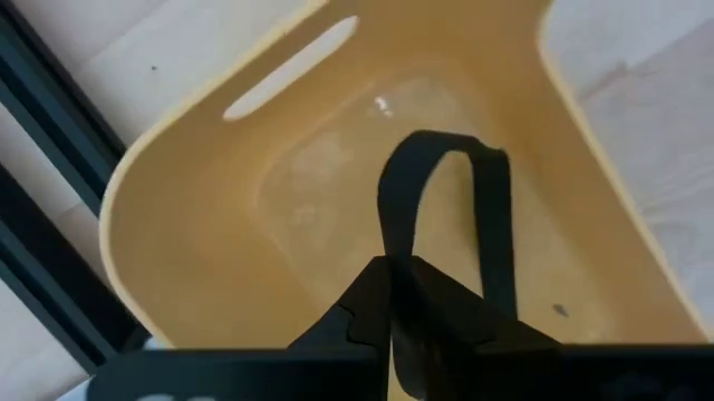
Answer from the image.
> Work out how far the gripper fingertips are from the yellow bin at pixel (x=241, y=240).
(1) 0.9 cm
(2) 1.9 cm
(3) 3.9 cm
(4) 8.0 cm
4
